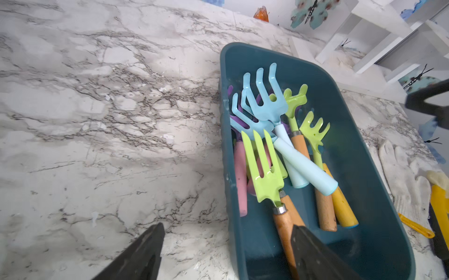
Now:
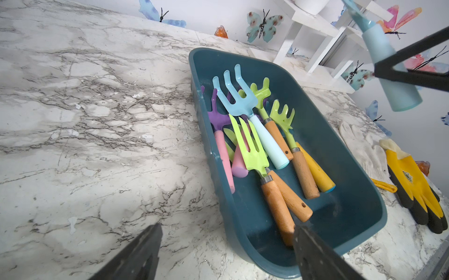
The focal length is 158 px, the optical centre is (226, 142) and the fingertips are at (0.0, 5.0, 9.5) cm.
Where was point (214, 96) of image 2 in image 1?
[242, 97]
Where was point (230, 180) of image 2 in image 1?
[242, 201]
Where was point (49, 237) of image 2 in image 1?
[75, 228]
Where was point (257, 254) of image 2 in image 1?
out of view
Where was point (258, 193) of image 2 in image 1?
[270, 220]
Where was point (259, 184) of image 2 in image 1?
[271, 213]
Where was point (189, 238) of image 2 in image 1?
[195, 250]
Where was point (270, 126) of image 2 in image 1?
[297, 141]
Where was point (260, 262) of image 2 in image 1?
out of view
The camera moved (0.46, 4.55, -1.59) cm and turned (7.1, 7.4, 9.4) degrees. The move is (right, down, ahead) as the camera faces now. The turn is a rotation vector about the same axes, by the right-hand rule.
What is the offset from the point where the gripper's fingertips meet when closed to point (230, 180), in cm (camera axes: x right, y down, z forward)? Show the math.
Match in image 1: (242, 201)
Lens distortion: small
Corrected for the turn = (242, 201) rotated by (-7.1, -7.4, -9.4) degrees = (233, 222)
Shift in y = 222 − 180 = 42 px
Pixels from centre = 222 − 142 = 80 px
Depth = (focal length × move down − pixels from centre × move ahead) / shift = (158 × 4.55 − 80 × (-1.59)) / 42 = (718.9 − (-127.2)) / 42 = 846.1 / 42 = 20.1 cm
Right of the camera ≈ 0.5 cm
Down from the camera ≈ 4.5 cm
Offset = (right, down, depth) − fingertips = (0.5, 4.5, 20.1) − (0.0, 5.0, 9.5) = (0.5, -0.5, 10.6) cm
Would closing now pinch that exact spot? no
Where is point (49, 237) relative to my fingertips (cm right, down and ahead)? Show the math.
Match in image 1: (75, 228)
Lens distortion: small
Corrected for the turn = (75, 228) rotated by (-7.1, -7.4, -9.4) degrees = (34, 305)
Shift in y = 305 − 237 = 68 px
Pixels from centre = 305 − 142 = 163 px
Depth = (focal length × move down − pixels from centre × move ahead) / shift = (158 × 4.55 − 163 × (-1.59)) / 68 = (718.9 − (-259.17)) / 68 = 978.07 / 68 = 14.4 cm
Right of the camera ≈ -16.3 cm
Down from the camera ≈ 8.2 cm
Offset = (right, down, depth) − fingertips = (-16.3, 8.2, 14.4) − (0.0, 5.0, 9.5) = (-16.3, 3.2, 4.9) cm
Would closing now pinch that exact spot? no
